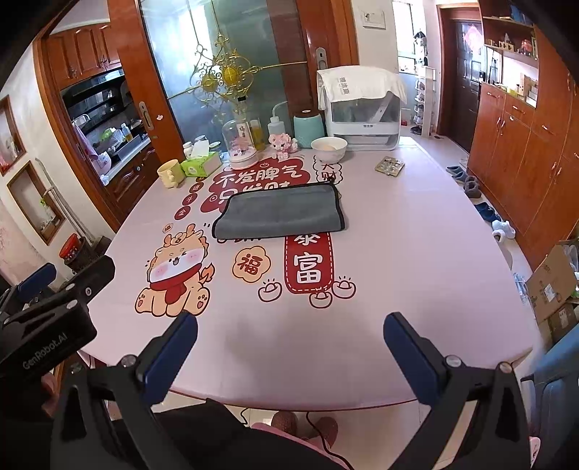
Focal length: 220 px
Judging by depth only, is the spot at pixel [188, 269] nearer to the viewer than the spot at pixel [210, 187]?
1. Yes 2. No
1
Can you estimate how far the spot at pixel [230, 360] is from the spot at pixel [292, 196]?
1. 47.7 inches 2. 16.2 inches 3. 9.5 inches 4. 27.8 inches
2
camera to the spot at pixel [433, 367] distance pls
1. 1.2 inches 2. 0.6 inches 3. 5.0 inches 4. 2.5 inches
4
